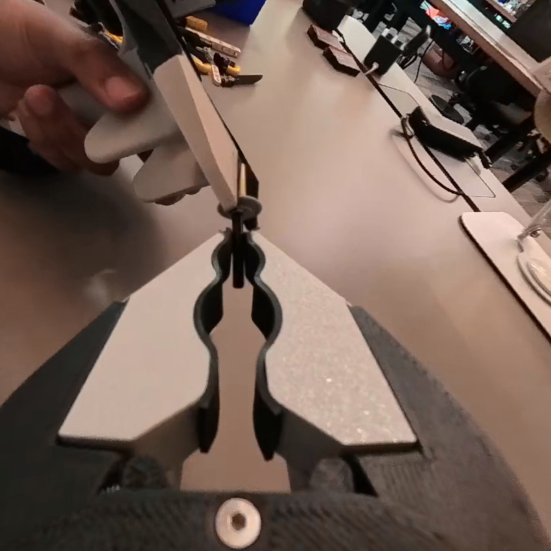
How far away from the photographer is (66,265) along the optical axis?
0.19m

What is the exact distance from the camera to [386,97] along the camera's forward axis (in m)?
0.64

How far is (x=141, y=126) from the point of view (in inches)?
5.96

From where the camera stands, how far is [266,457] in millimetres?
192

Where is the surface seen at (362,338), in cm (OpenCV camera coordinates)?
(1.9, 1.4, 8.8)

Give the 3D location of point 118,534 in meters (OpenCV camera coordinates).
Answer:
(-0.021, 0.034, 0.048)

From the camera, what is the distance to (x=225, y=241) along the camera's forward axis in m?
0.12

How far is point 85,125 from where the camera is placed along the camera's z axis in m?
0.18

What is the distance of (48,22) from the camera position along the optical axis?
0.16m

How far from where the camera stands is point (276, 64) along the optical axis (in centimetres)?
48.6

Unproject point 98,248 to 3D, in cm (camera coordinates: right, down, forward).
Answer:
(-10.6, -1.6, 20.9)

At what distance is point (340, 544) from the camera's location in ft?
0.16
